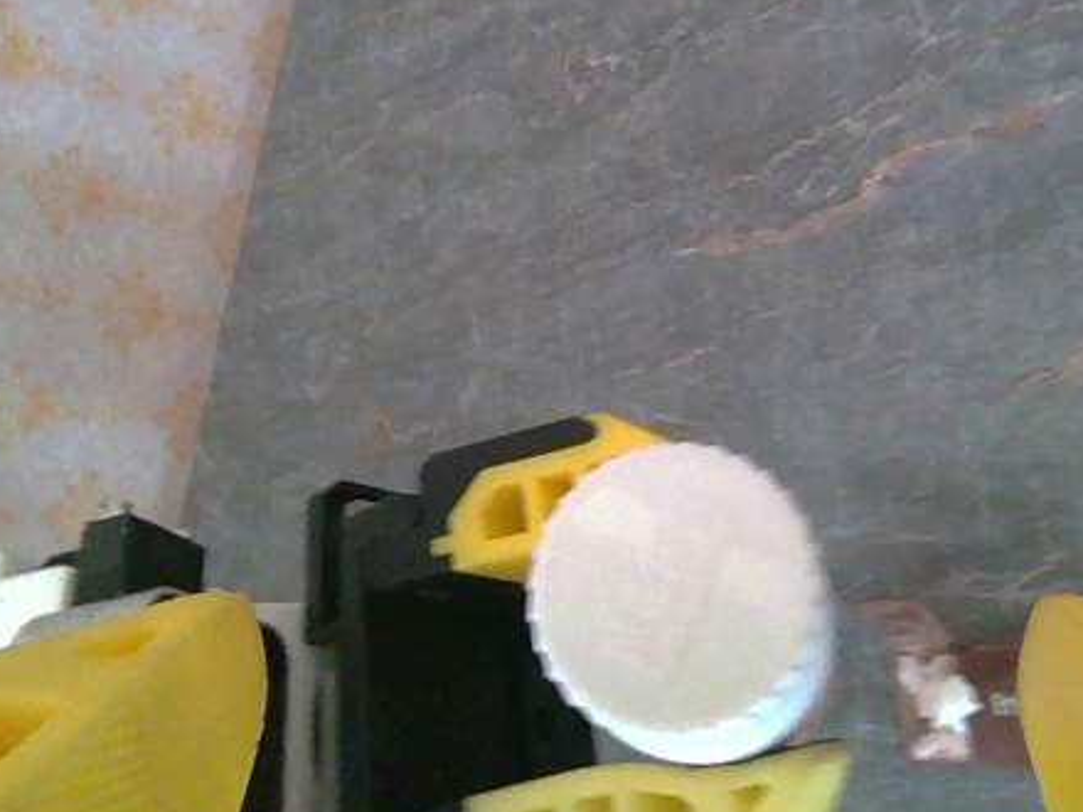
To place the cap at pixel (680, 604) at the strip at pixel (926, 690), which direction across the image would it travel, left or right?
right

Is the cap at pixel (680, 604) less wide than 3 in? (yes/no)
yes

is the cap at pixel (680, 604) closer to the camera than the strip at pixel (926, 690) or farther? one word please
closer

